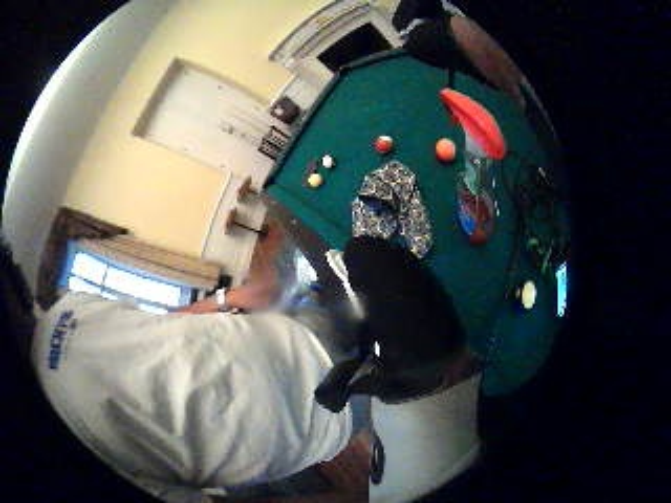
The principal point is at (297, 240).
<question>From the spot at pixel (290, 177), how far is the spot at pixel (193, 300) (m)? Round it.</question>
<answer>Around 2.10 m.</answer>
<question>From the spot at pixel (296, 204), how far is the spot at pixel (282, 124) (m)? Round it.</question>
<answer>Around 2.86 m.</answer>
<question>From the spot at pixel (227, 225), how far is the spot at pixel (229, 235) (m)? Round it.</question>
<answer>Around 0.20 m.</answer>
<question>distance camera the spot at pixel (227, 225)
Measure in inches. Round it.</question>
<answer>About 92 in from the camera.</answer>
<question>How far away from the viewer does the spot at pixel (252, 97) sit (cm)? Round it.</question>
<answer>I'd say 220 cm.</answer>
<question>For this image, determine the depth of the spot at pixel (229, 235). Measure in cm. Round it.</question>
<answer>The camera is 245 cm from the spot at pixel (229, 235).</answer>
